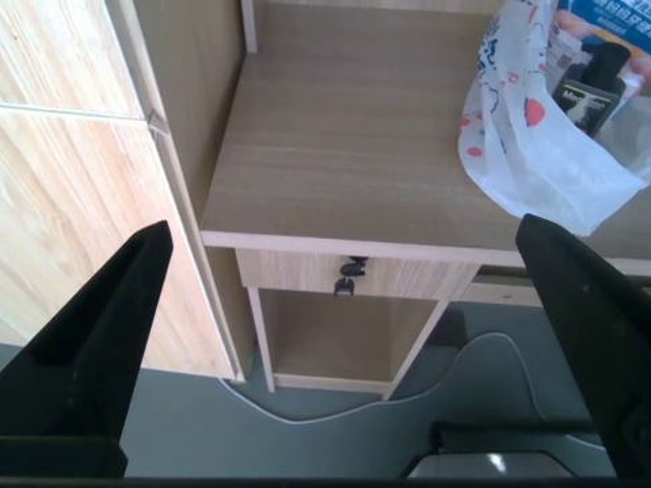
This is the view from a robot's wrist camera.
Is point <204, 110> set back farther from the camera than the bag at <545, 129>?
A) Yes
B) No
A
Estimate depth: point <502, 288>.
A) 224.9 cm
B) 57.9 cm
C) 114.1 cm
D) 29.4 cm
B
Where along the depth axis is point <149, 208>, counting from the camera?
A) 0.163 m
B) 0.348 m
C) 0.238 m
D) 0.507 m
D
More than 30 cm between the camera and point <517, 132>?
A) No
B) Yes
B
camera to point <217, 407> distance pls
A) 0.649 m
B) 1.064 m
B
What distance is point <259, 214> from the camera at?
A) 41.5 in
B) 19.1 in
B
